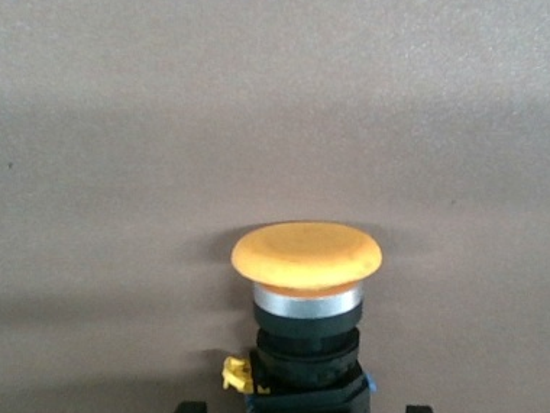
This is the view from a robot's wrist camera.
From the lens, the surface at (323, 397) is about 14.1 centimeters away.
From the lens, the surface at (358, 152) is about 16.1 centimeters away.
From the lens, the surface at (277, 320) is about 13.7 centimeters away.
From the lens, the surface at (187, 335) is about 16.6 centimeters away.
